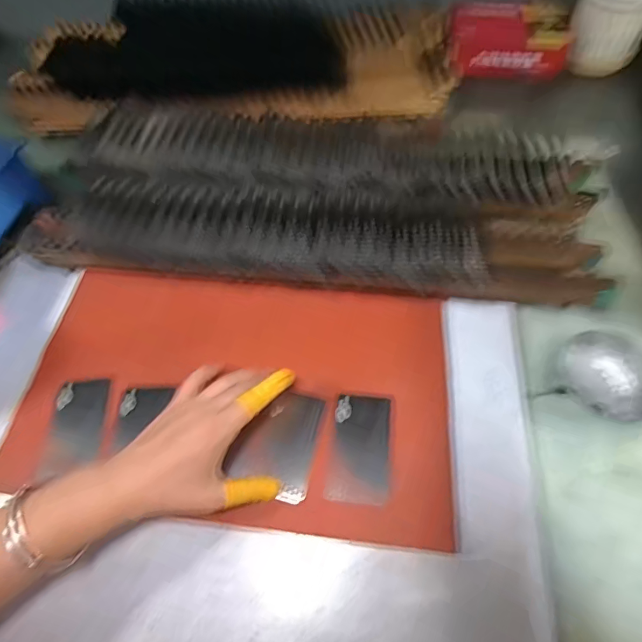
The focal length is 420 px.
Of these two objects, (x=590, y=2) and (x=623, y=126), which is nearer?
(x=590, y=2)

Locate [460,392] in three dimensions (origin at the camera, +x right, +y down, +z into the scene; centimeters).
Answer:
(12.6, 6.4, 37.5)

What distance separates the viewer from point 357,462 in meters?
0.35

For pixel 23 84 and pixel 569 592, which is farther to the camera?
pixel 23 84

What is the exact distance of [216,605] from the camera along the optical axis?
1.011 feet

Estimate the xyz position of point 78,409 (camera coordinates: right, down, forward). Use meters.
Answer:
(-0.229, 0.083, 0.394)

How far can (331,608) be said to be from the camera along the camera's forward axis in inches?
11.94

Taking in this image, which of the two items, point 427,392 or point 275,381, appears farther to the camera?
point 427,392

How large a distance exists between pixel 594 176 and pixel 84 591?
2.008ft

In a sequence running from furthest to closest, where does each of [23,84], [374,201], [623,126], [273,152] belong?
[623,126]
[23,84]
[273,152]
[374,201]

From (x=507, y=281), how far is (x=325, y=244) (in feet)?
0.56

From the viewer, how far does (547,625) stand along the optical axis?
291 millimetres

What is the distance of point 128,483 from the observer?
28.0cm

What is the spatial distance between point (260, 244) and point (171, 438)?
174 millimetres

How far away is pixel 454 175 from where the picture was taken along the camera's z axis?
1.308ft

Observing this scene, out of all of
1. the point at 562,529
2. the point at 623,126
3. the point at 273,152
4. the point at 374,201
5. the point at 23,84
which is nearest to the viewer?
the point at 562,529

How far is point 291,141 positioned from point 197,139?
105 millimetres

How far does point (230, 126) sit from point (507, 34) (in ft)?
1.39

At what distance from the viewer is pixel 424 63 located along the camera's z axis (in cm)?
51.5

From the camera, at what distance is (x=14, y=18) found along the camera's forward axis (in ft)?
3.08

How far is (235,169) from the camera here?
0.42m

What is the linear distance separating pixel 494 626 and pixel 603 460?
16.0 centimetres

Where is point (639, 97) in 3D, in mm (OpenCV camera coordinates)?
(478, -337, 628)
